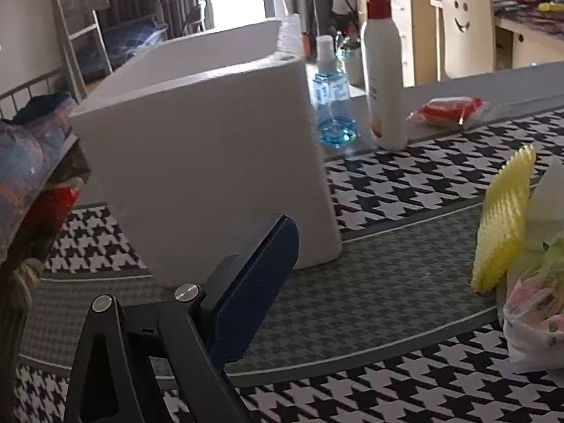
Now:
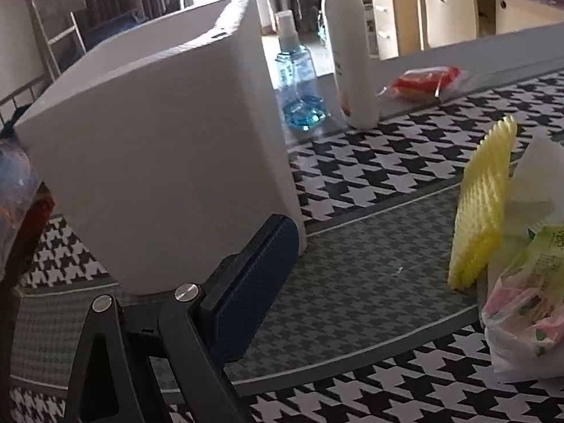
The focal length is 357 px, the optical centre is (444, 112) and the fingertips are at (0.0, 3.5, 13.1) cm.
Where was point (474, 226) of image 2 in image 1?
[499, 235]
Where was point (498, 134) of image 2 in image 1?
[519, 160]
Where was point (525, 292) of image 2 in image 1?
[540, 291]
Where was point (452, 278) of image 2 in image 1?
[476, 282]
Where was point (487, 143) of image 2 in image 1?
[509, 167]
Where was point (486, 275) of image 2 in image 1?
[506, 280]
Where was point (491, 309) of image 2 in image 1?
[512, 305]
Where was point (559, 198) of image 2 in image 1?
out of view
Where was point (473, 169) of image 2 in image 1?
[496, 189]
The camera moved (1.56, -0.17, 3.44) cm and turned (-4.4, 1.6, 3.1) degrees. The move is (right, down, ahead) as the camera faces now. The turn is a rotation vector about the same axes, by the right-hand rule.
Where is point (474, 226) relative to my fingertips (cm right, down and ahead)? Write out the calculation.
Same point in image 1: (499, 235)
Lens distortion: too large to triangulate
Depth ≈ 17.9 cm
Right of the camera ≈ 1.6 cm
Down from the camera ≈ 5.9 cm
Offset = (right, down, depth) - fingertips = (1.6, 5.9, 17.9) - (0.0, 3.5, 13.1) = (1.6, 2.4, 4.8) cm
Between the fingers? no
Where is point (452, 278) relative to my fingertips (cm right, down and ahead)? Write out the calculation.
Same point in image 1: (476, 282)
Lens distortion: too large to triangulate
Depth ≈ 19.4 cm
Right of the camera ≈ 0.5 cm
Down from the camera ≈ 9.8 cm
Offset = (right, down, depth) - fingertips = (0.5, 9.8, 19.4) - (0.0, 3.5, 13.1) = (0.5, 6.3, 6.3) cm
Between the fingers? no
